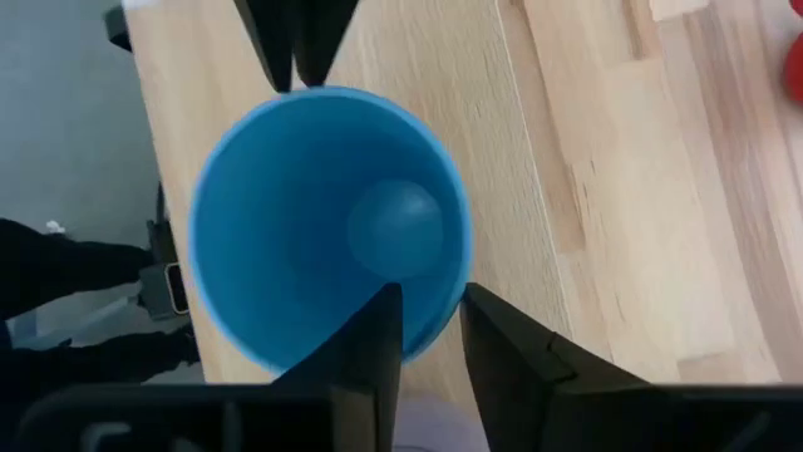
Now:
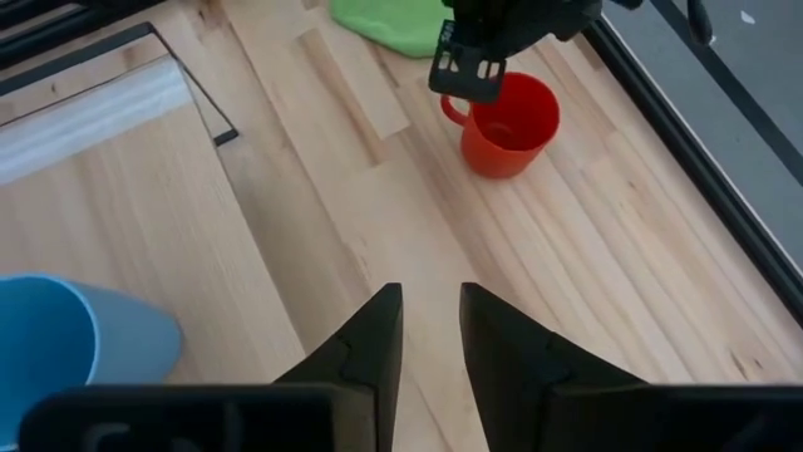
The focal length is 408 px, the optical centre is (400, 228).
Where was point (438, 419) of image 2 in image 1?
hidden
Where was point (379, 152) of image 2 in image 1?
[647, 39]
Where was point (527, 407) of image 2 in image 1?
on the gripper
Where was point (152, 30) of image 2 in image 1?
out of view
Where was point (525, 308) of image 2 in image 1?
[794, 303]
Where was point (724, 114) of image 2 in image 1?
out of view
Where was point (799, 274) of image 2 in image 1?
out of view
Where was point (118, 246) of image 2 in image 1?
hidden
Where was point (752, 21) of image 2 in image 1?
out of view
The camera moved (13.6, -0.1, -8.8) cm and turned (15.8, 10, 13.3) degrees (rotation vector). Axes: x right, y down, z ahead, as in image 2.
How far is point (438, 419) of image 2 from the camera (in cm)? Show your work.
In image 1: hidden, so can't triangulate
Depth by eye: about 41.3 cm
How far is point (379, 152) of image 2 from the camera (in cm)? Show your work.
In image 1: (647, 39)
Lens distortion: small
Without the rotation = (647, 39) rotated by (-15.8, -10, -13.3) degrees = (512, 136)
Disparity in x = 512 - 379 = 133 px
Pixels from centre = 512 - 400 = 112 px
Depth = (focal length * move right - pixels from centre * move ahead) / disparity = (408 * 13.6 - 112 * (-8.8)) / 133 = (5548.8 - (-985.6)) / 133 = 6534.4 / 133 = 49.1 cm
